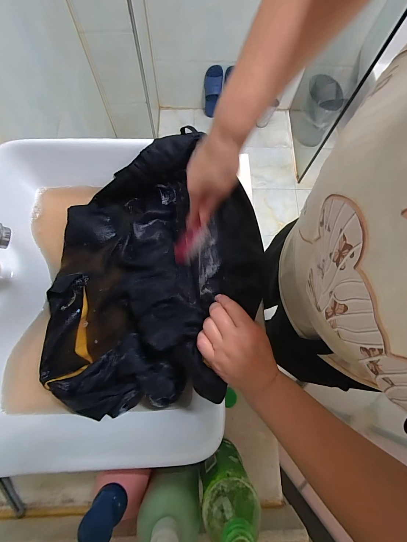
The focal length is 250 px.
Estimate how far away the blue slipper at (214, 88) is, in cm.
155.8
